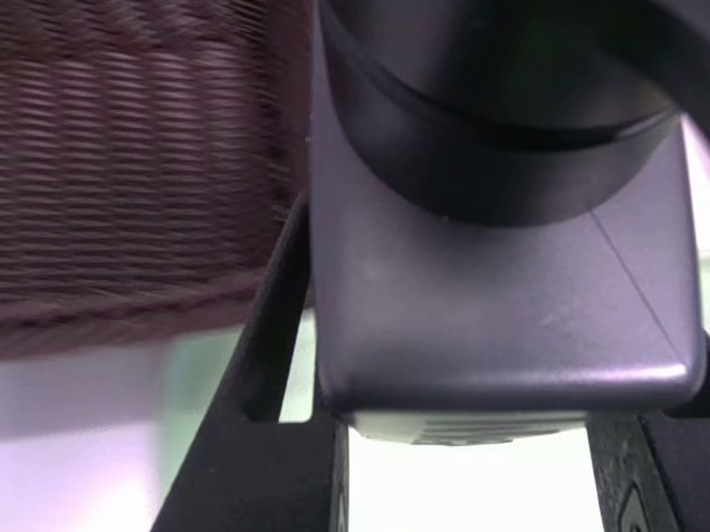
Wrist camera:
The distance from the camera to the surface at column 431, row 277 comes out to 6 cm.
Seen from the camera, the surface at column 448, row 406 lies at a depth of 6 cm.
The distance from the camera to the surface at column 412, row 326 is 6 cm.
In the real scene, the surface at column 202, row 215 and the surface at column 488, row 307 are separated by 29 cm, point to point.
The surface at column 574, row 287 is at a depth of 6 cm.
